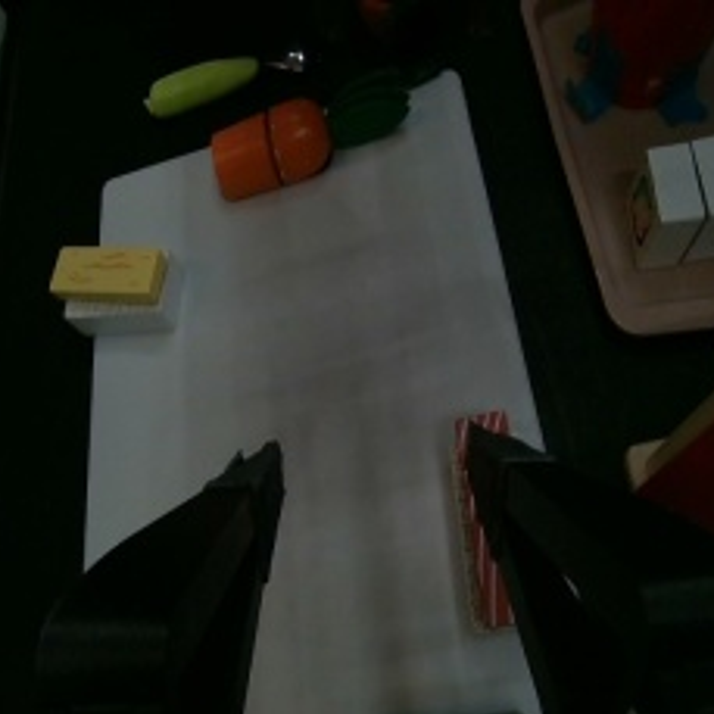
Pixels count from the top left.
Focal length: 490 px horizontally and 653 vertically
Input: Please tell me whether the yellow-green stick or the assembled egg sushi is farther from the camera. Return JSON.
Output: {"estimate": "yellow-green stick"}
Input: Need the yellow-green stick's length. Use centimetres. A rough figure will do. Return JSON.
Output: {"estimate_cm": 9}
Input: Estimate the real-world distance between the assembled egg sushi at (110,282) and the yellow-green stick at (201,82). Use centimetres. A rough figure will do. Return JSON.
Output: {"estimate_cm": 14}
